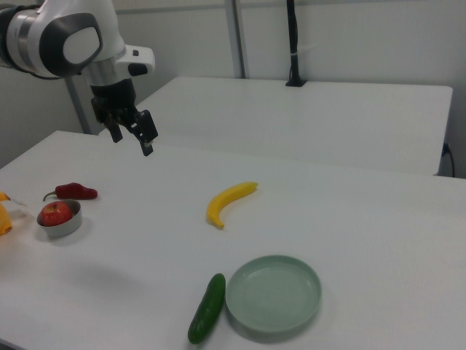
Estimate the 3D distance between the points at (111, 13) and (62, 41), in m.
0.12
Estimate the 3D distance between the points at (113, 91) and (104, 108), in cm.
4.4
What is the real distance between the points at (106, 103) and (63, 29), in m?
0.18
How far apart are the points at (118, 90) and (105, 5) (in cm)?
14.7
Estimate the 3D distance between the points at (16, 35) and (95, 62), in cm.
12.8
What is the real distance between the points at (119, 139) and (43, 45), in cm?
32.7
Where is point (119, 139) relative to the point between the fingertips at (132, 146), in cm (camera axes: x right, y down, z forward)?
-3.4, -1.5, 2.1
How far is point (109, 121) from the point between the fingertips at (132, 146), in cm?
7.3
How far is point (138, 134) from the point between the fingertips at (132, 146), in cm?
7.4
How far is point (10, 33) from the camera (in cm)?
66.0
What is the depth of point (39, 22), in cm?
64.3
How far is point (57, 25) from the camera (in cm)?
64.3
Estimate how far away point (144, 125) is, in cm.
82.9
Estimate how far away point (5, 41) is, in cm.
66.7
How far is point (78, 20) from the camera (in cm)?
66.5
